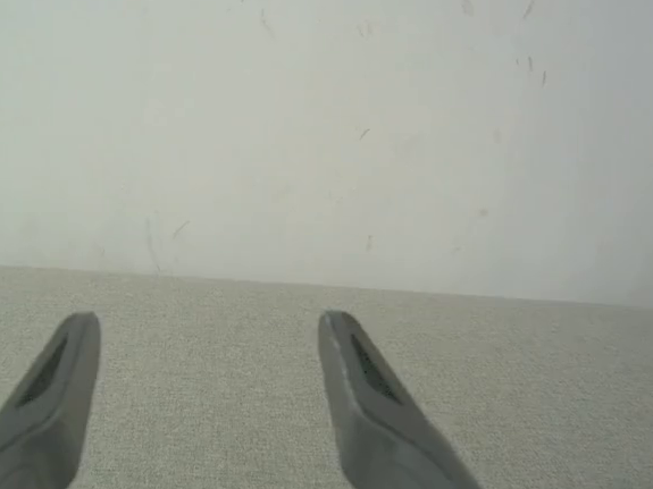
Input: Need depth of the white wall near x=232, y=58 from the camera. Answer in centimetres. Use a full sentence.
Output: The white wall near x=232, y=58 is at a depth of 58.1 cm.
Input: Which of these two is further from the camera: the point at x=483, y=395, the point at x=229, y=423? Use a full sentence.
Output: Of the point at x=483, y=395 and the point at x=229, y=423, the one with the larger depth is the point at x=483, y=395.
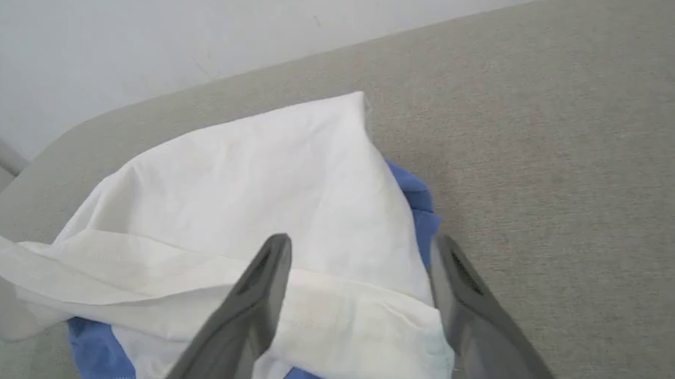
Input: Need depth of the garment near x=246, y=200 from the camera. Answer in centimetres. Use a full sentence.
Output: The garment near x=246, y=200 is at a depth of 22.7 cm.
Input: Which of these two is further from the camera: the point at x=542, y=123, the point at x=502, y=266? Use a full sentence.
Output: Of the point at x=542, y=123 and the point at x=502, y=266, the one with the larger depth is the point at x=542, y=123.
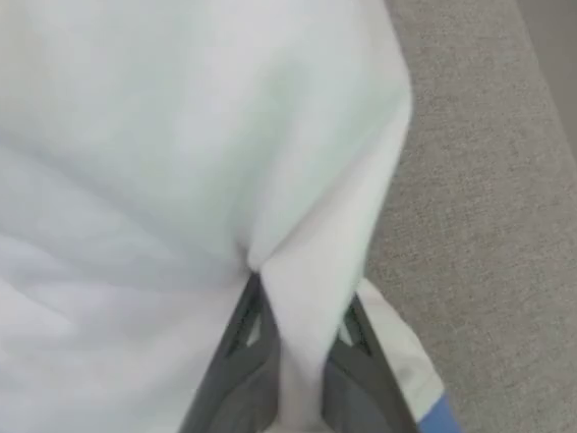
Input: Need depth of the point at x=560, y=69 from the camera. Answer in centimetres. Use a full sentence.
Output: The point at x=560, y=69 is at a depth of 63.4 cm.
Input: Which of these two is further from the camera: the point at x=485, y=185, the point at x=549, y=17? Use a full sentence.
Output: Of the point at x=485, y=185 and the point at x=549, y=17, the one with the larger depth is the point at x=549, y=17.
